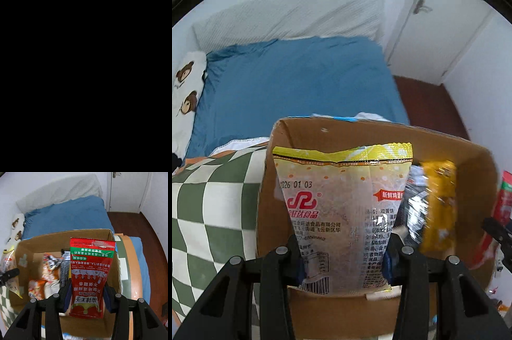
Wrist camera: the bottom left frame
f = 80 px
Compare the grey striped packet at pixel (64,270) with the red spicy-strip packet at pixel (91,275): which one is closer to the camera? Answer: The red spicy-strip packet
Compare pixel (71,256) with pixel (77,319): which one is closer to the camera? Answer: Pixel (71,256)
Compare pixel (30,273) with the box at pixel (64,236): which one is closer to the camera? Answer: The box at pixel (64,236)
